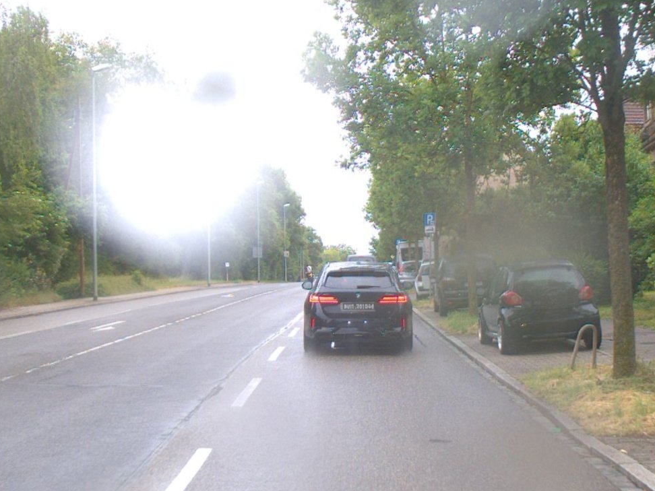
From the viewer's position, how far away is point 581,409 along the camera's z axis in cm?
1075

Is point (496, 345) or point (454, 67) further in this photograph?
point (454, 67)

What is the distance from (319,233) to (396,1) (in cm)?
507

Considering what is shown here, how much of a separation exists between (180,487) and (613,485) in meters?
2.97

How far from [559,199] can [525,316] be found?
528 inches

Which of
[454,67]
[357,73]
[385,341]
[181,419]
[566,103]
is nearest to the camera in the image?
[181,419]

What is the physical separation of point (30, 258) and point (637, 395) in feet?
128

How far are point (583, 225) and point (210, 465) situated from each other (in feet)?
78.2

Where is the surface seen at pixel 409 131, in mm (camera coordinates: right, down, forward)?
(1849, -2455, 24435)

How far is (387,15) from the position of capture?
14309mm

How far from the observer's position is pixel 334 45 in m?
24.9

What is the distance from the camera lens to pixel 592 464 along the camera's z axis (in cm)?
832

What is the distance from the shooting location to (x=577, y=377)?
12982 mm

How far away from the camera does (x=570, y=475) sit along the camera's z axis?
25.8 ft

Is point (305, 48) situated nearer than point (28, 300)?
Yes

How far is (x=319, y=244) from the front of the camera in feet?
58.5

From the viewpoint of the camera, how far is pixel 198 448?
9.18 m

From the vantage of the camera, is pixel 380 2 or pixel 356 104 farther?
pixel 356 104

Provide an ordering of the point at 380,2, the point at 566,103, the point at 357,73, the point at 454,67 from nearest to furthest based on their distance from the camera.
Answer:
the point at 566,103 < the point at 380,2 < the point at 454,67 < the point at 357,73

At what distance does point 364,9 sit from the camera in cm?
1417

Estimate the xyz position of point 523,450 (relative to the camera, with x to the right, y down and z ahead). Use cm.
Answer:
(160, 160, 883)

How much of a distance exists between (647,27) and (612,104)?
0.89 m

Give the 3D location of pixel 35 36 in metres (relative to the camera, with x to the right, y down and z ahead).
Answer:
(-9.78, -6.70, 36.86)
